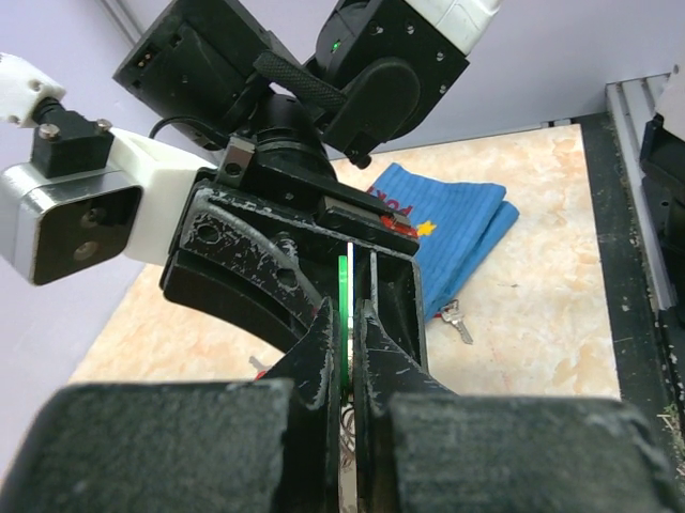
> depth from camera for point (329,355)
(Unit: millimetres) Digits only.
95
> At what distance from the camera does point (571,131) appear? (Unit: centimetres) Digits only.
57.9
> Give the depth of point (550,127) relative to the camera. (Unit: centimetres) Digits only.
59.9
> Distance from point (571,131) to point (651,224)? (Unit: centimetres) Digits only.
20.2
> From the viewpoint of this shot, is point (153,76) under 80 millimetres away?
no
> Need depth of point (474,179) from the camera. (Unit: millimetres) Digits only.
587
